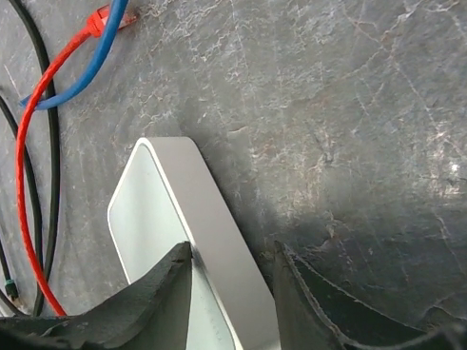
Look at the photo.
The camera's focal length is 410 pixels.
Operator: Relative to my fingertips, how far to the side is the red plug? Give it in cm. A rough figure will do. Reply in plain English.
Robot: I'd say 7 centimetres to the left.
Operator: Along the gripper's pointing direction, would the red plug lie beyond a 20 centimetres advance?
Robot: no
